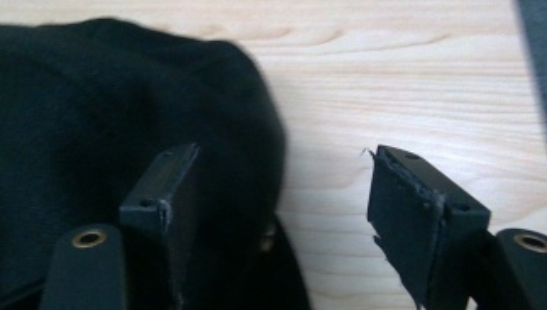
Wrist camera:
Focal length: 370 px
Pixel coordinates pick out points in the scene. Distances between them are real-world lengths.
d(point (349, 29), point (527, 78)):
10.5 centimetres
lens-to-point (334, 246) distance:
17.9 centimetres
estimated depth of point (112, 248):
6.2 centimetres
